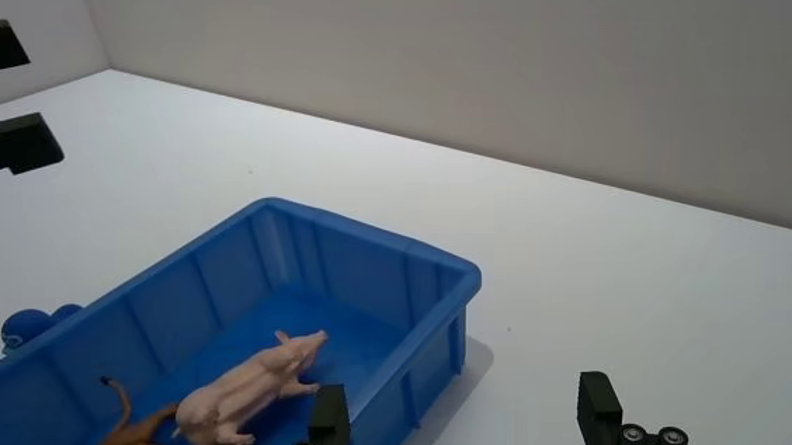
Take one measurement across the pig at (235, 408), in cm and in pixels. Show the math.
Real span ≈ 8.2 cm
Opposite edges: (188, 441), (318, 352)
Span in pixels = √((318 - 188)² + (441 - 352)²) = 158 px
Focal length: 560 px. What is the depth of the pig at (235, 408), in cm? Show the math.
Distance = focal length × real span / span in pixels = 560 × 8.2 / 158 = 29.1 cm
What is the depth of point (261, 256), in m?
0.39
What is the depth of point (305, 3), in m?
0.59
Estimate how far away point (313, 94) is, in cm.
66.1
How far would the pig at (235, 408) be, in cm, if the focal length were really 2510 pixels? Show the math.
Distance = focal length × real span / span in pixels = 2510 × 8.2 / 158 = 130.3 cm
